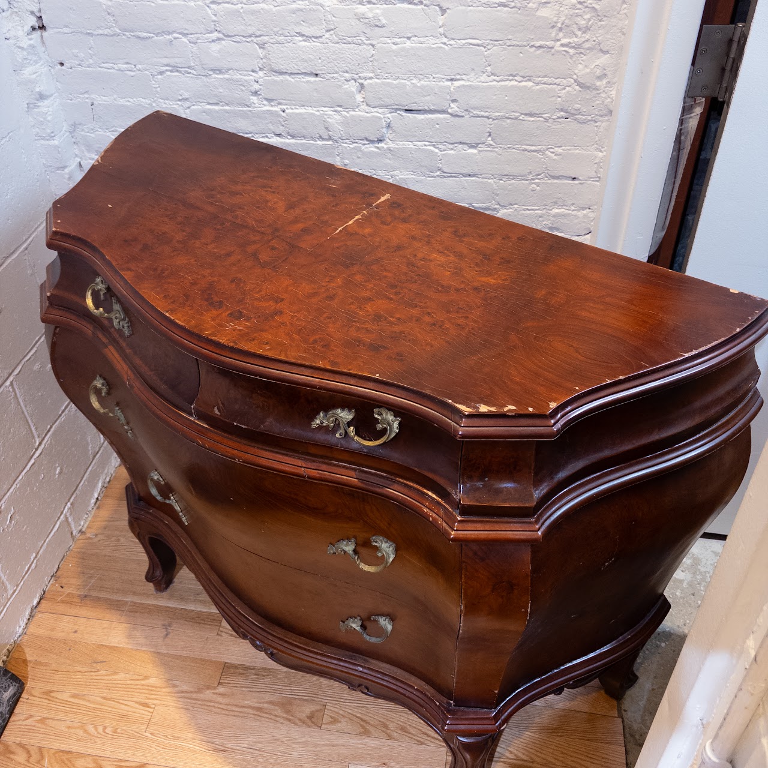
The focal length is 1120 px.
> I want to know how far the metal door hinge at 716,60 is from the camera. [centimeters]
about 170.3cm
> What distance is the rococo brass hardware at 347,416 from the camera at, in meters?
about 1.375m
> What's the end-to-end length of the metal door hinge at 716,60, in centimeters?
about 11.8cm
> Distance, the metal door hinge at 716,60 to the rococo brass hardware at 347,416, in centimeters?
about 83.1cm
